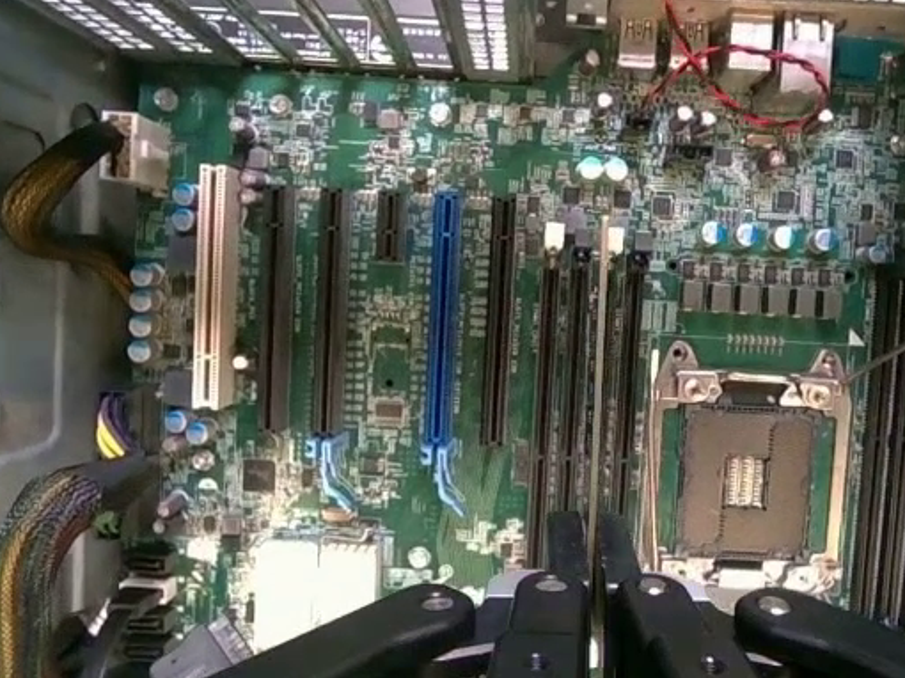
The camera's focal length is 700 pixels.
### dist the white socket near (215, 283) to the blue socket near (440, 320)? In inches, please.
Somewhere around 3.1 in.

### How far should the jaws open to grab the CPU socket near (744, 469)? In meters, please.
Roughly 0.047 m.

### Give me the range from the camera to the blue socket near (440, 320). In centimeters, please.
The depth is 24.6 cm.

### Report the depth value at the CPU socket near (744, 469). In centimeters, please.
Its depth is about 25.9 cm.

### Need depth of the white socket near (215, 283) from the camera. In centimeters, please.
I'd say 23.7 cm.

